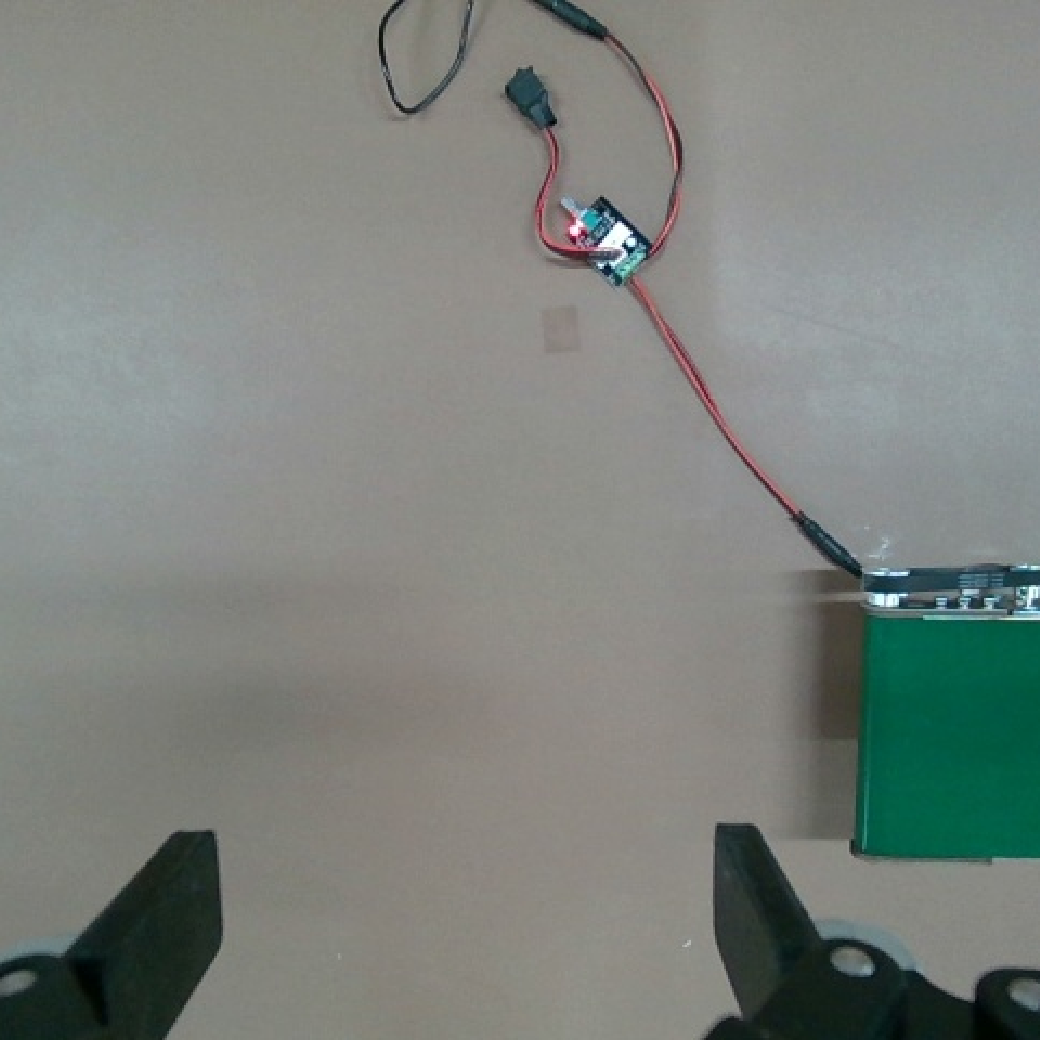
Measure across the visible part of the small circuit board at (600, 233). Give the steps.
True size ~ 6.4 cm
Edges: (567, 200), (636, 269)
Size in the image = sqrt((636 - 567)**2 + (269 - 200)**2) = 98 px
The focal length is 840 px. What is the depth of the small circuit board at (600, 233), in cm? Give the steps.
Depth = focal length * true size / size in the image = 840 * 6.4 / 98 = 54.9 cm
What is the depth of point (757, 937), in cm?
12.2
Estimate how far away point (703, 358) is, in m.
0.55
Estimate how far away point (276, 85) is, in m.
0.55
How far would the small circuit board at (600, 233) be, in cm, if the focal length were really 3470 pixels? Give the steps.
Depth = focal length * true size / size in the image = 3470 * 6.4 / 98 = 226.6 cm
